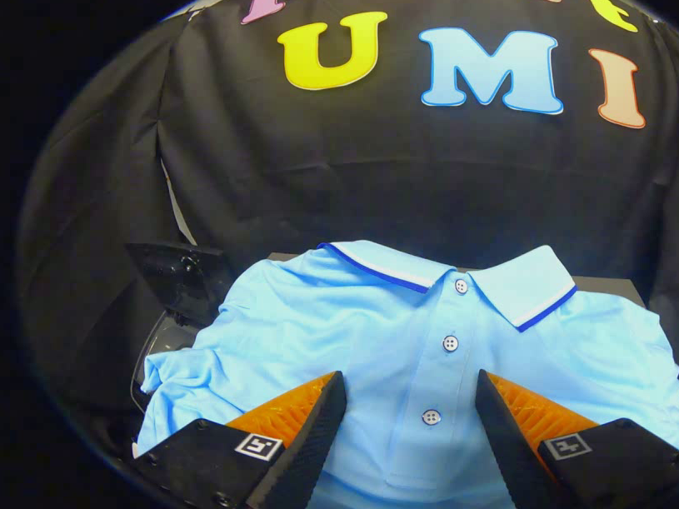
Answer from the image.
Which of the light blue polo shirt @ 343,338 and pixel 568,384 is at the greater distance from the camera? Answer: The light blue polo shirt @ 343,338
What depth would a depth sensor at the camera report for pixel 377,206, in cm? Answer: 81.7 cm
Who's farther from the camera here, pixel 270,301 or pixel 373,362? Answer: Pixel 270,301
